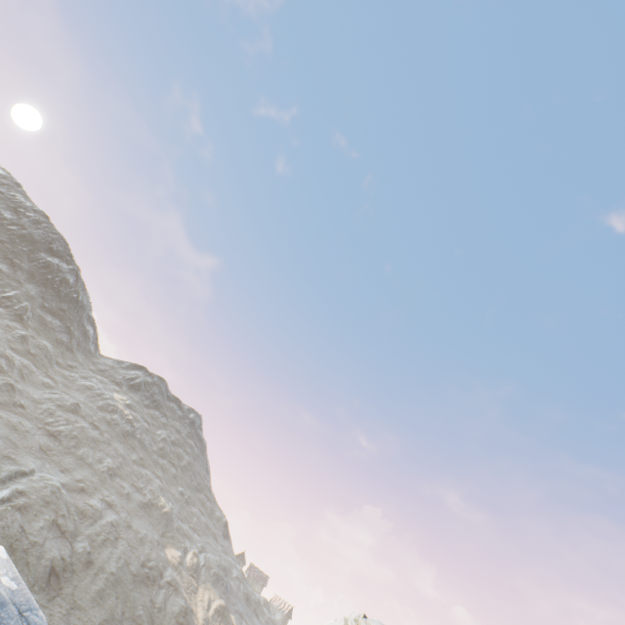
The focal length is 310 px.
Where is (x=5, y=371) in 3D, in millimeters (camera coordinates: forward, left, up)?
(43312, 42568, -8189)

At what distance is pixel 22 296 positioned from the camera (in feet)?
209

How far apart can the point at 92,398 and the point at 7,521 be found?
45.4 meters

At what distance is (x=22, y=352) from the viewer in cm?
5419

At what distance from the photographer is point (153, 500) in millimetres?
54562

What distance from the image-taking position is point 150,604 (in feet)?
111

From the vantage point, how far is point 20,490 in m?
28.1

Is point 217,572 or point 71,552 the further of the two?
point 217,572

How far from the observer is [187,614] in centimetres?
3700

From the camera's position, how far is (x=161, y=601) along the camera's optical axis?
117ft

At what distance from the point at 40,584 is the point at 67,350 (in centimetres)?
6157

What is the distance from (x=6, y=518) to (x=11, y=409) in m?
20.9

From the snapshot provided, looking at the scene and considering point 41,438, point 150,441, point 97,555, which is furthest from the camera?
point 150,441

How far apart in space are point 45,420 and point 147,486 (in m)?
22.6

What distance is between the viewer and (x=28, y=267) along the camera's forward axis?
69.4 metres

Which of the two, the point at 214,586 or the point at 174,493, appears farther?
the point at 174,493

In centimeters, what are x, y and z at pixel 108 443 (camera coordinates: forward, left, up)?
(5550, 3616, -2333)

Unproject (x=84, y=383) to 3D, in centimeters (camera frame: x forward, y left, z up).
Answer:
(6694, 4884, -1517)

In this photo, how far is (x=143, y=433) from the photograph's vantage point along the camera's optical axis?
7269cm

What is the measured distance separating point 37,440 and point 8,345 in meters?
22.4

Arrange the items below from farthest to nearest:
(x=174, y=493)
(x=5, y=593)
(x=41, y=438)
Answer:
(x=174, y=493)
(x=41, y=438)
(x=5, y=593)

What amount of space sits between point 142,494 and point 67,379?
28667 mm
